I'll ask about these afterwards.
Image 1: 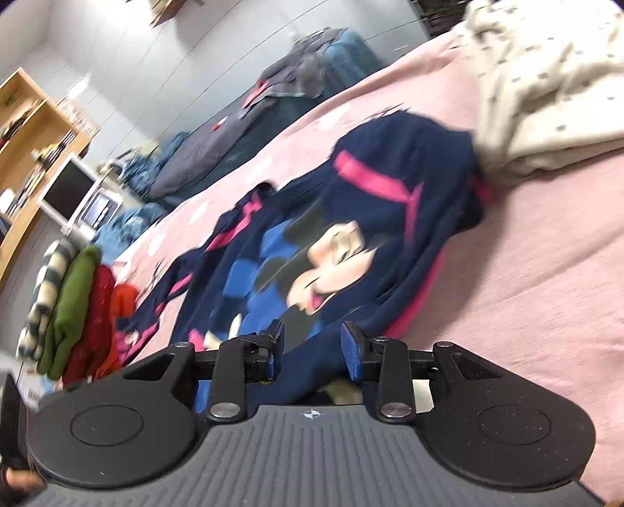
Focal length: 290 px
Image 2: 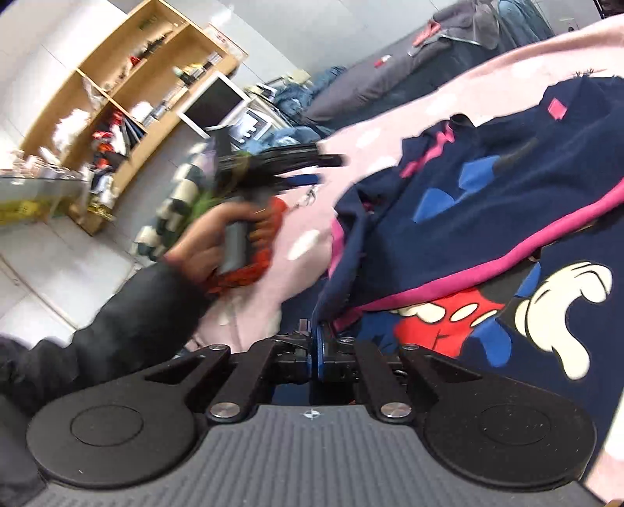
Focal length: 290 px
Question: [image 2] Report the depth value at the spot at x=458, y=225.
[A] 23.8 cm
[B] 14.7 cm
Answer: [A]

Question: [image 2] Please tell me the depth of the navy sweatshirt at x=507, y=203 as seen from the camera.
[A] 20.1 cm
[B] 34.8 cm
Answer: [A]

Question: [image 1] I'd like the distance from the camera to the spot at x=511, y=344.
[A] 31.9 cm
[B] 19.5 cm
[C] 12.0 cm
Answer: [C]

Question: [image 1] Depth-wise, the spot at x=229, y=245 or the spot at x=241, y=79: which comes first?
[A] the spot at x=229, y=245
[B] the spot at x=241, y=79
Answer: [A]

